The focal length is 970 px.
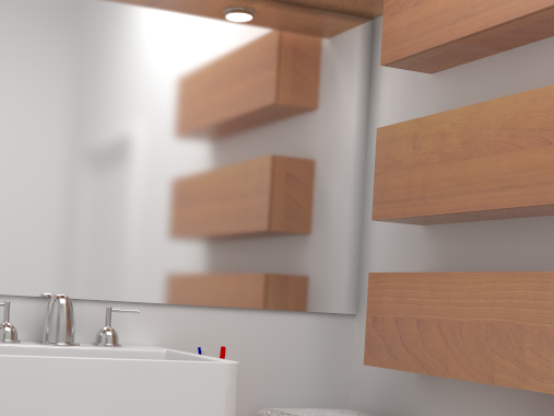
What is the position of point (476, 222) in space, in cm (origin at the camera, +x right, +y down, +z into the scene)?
(49, 4, 249)

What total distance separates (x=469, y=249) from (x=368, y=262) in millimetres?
449

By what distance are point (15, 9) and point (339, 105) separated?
986mm

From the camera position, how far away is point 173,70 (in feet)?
8.85

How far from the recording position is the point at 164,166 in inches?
105

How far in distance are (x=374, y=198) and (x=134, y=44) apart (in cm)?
77

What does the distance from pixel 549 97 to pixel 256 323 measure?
1.07 m

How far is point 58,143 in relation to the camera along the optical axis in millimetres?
2528

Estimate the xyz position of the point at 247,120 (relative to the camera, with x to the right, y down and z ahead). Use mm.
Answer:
(-86, -246, 2795)

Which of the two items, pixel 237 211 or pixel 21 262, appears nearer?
pixel 21 262

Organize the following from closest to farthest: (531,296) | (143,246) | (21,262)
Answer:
(531,296)
(21,262)
(143,246)

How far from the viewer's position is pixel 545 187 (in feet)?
6.77

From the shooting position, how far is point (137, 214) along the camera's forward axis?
2.62 meters

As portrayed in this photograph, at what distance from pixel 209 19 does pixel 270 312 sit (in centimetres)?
85

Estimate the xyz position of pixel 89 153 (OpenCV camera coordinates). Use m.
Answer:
(-0.50, -0.15, 2.57)

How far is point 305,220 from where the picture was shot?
9.40 feet

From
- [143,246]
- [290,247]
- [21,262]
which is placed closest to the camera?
[21,262]

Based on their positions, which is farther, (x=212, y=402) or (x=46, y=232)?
(x=46, y=232)

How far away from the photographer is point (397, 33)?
2.60 m

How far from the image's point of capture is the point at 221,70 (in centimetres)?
277

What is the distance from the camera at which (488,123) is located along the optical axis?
7.36 feet

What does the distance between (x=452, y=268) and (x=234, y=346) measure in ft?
2.11

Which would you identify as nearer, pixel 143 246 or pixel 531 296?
pixel 531 296
